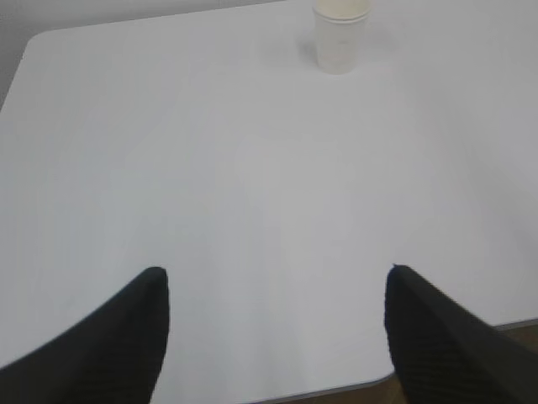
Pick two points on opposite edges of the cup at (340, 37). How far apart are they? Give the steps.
True size ≈ 5.7 cm
Endpoints: (315, 37), (361, 37)
Apparent size = 361 - 315 = 46 px
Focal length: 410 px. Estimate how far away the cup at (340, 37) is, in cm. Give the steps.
Distance = focal length * true size / apparent size = 410 * 5.7 / 46 = 50.8 cm
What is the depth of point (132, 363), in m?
0.094
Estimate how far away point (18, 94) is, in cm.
57.9
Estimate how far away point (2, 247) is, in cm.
42.0
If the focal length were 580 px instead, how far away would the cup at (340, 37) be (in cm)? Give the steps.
Distance = focal length * true size / apparent size = 580 * 5.7 / 46 = 71.9 cm
